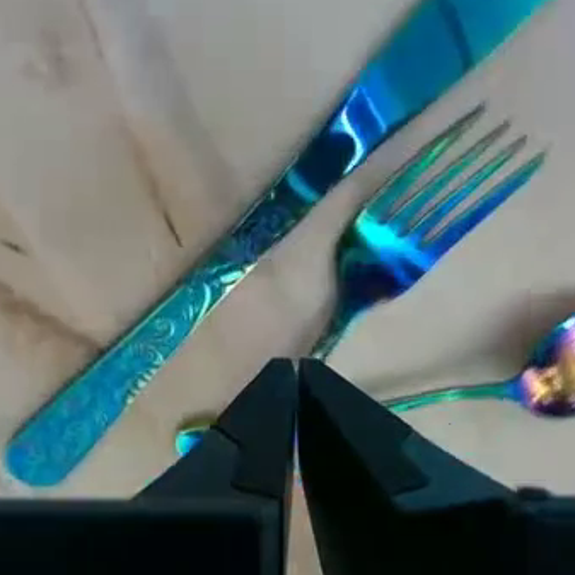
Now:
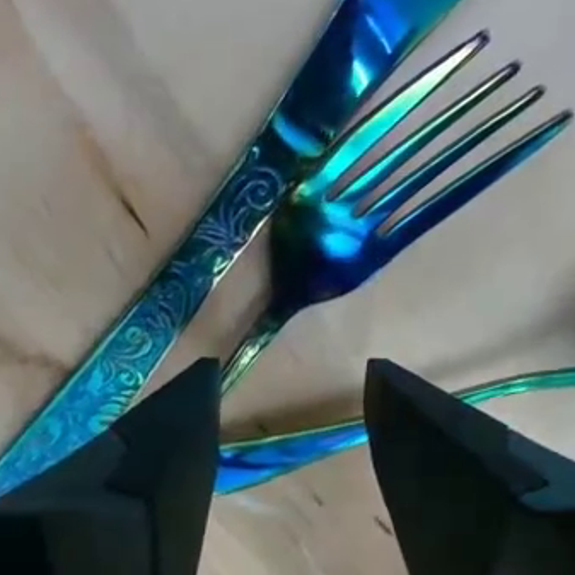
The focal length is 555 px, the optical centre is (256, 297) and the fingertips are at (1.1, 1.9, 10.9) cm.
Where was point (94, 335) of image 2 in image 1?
[127, 321]
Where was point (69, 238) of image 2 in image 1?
[118, 241]
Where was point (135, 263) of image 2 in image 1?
[167, 267]
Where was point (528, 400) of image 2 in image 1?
[455, 406]
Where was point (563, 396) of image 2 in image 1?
[482, 406]
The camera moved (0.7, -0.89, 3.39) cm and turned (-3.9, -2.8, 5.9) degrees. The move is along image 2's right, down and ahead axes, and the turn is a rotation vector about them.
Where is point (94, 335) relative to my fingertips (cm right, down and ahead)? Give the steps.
In image 1: (127, 321)
Lens distortion: small
With the camera's turn undone = (127, 321) rotated by (3.9, 2.8, -5.9) degrees = (157, 295)
Parallax in x = 157 − 94 = 63 px
Pixels from centre = 157 − 256 = -99 px
Depth = (focal length × move right − pixels from centre × move ahead) ÷ parallax = (555 × 0.7 − (-99) × 3.39) ÷ 63 = (388.5 − (-335.61)) ÷ 63 = 724.11 ÷ 63 = 11.5 cm
Right of the camera = (x − centre x) × depth ÷ focal length = (94 − 256) × 11.5 ÷ 555 = -3.4 cm
Down from the camera = (y − centre y) × depth ÷ focal length = (335 − 297) × 11.5 ÷ 555 = 0.8 cm
Offset = (right, down, depth) − fingertips = (-3.4, 0.8, 11.5) − (1.1, 1.9, 10.9) = (-4.5, -1.1, 0.6) cm
Is that point where the fingertips would close? maybe
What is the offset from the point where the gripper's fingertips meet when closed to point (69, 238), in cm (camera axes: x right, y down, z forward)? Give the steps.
In image 1: (118, 241)
Lens distortion: small
With the camera's turn undone = (118, 241) rotated by (3.9, 2.8, -5.9) degrees = (138, 217)
Parallax in x = 138 − 69 = 69 px
Pixels from centre = 138 − 256 = -118 px
Depth = (focal length × move right − pixels from centre × move ahead) ÷ parallax = (555 × 0.7 − (-118) × 3.39) ÷ 69 = (388.5 − (-400.02)) ÷ 69 = 788.52 ÷ 69 = 11.4 cm
Right of the camera = (x − centre x) × depth ÷ focal length = (69 − 256) × 11.4 ÷ 555 = -3.8 cm
Down from the camera = (y − centre y) × depth ÷ focal length = (238 − 297) × 11.4 ÷ 555 = -1.2 cm
Offset = (right, down, depth) − fingertips = (-3.8, -1.2, 11.4) − (1.1, 1.9, 10.9) = (-4.9, -3.1, 0.5) cm
Is that point where the fingertips would close? no
